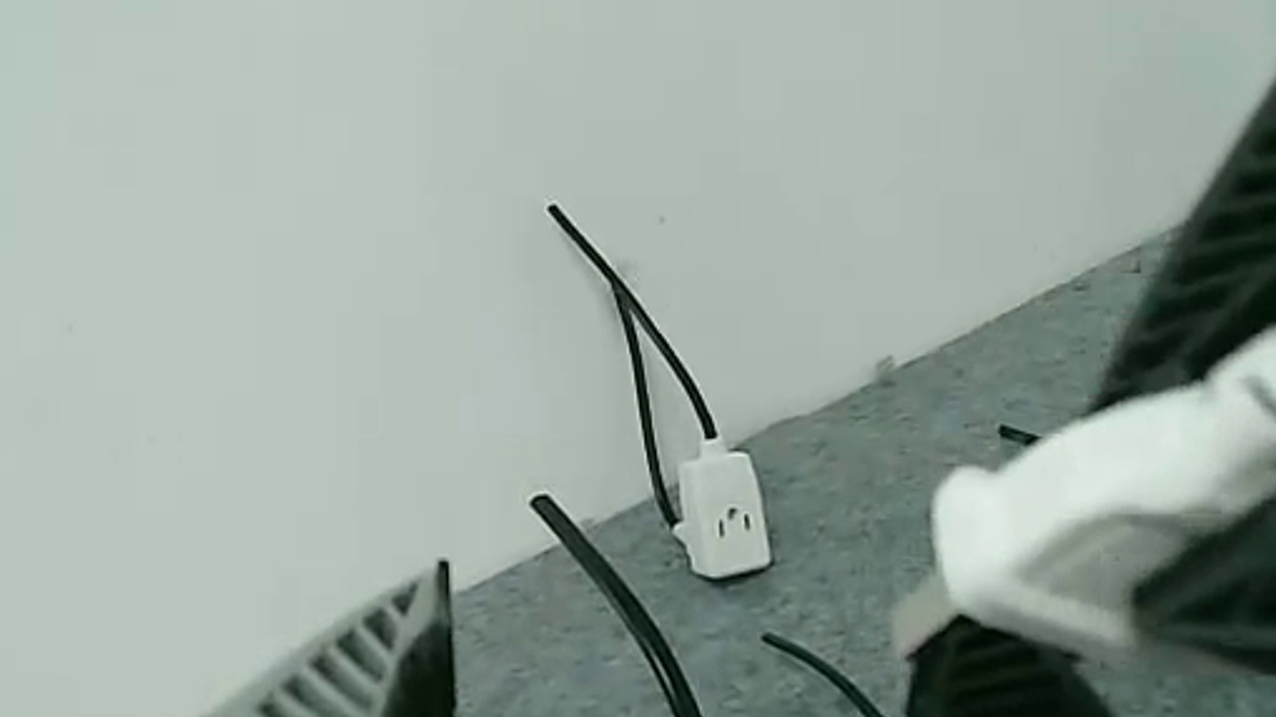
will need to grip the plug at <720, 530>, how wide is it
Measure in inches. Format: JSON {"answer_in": 1.5}
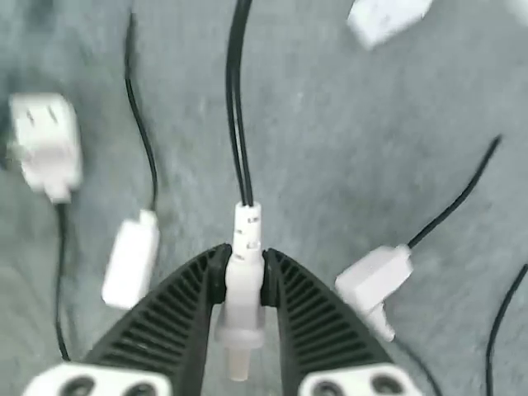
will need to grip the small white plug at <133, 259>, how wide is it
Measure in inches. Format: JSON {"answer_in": 1.0}
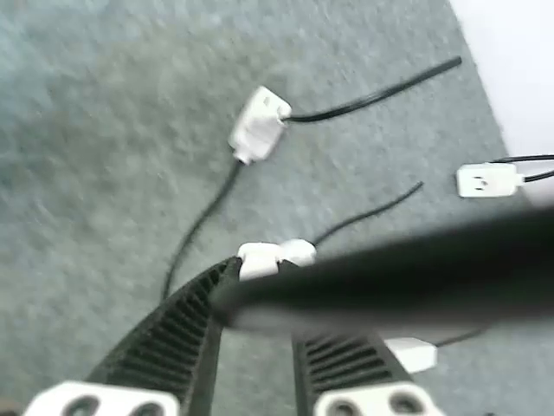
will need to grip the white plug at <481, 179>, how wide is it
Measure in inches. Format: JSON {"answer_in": 1.3}
